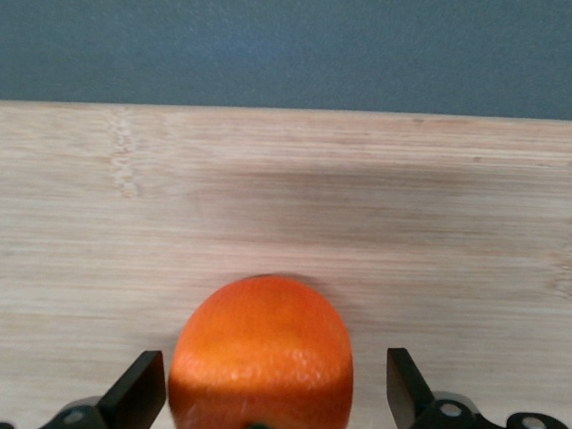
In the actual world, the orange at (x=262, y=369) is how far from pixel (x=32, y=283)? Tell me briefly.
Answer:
Straight line: 11.8 cm.
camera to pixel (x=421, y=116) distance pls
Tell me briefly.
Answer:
Estimated at 14.3 cm.
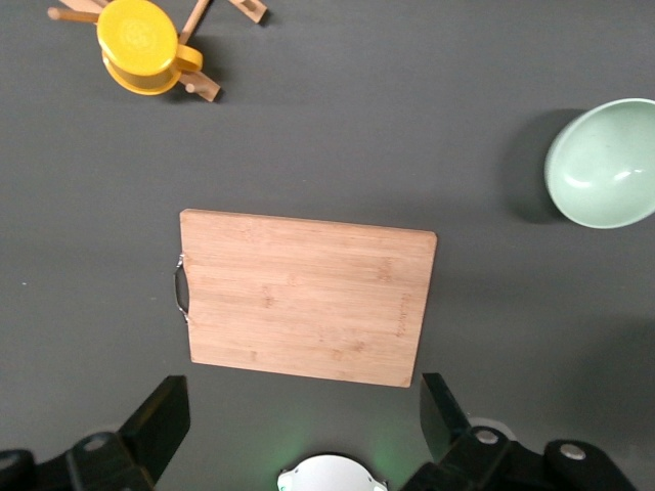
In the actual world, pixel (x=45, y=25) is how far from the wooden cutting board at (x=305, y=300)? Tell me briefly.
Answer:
Straight line: 45.2 cm.
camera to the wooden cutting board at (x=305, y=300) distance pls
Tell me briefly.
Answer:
Estimated at 54.3 cm.
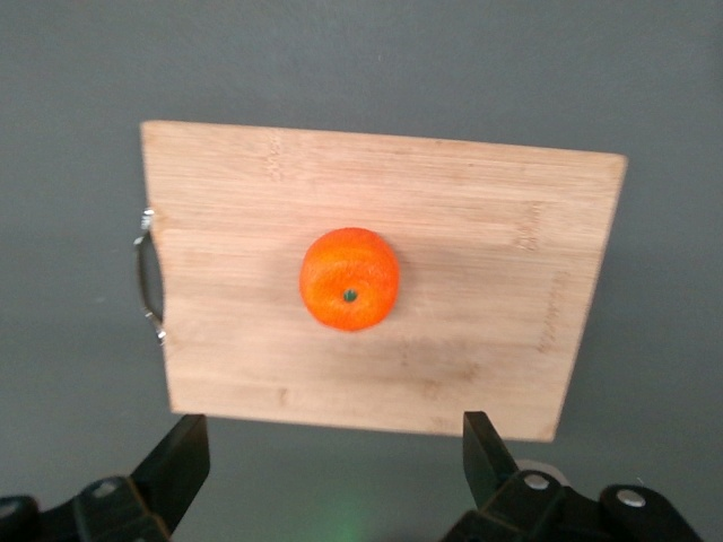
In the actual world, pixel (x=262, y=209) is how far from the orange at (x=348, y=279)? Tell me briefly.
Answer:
Straight line: 9.1 cm.
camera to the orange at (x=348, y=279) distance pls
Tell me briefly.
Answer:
Estimated at 27.2 cm.
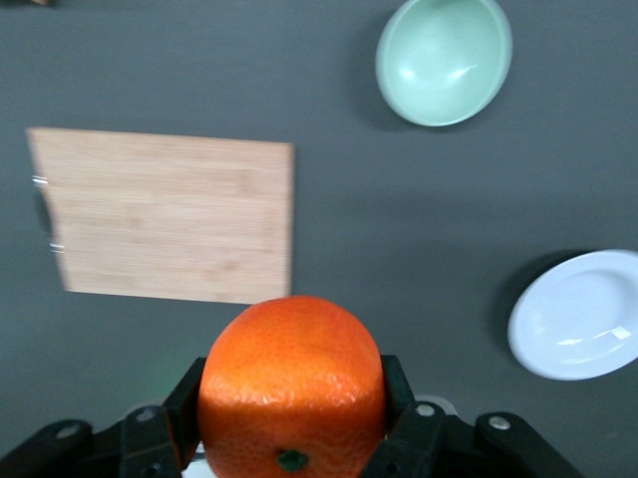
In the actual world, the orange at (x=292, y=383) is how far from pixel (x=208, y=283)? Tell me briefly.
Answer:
Straight line: 47.8 cm.
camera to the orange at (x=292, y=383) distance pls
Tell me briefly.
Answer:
Estimated at 11.4 cm.
